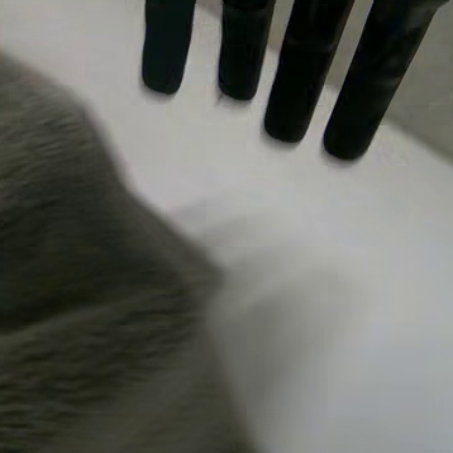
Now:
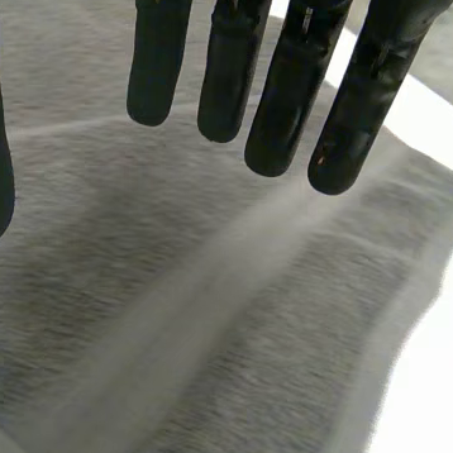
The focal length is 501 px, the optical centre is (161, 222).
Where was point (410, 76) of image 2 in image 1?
out of view
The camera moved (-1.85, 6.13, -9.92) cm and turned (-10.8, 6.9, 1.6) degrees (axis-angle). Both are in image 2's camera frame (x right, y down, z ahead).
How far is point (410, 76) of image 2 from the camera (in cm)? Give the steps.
In image 1: out of view, so can't triangulate
Estimated depth ~ 60.4 cm
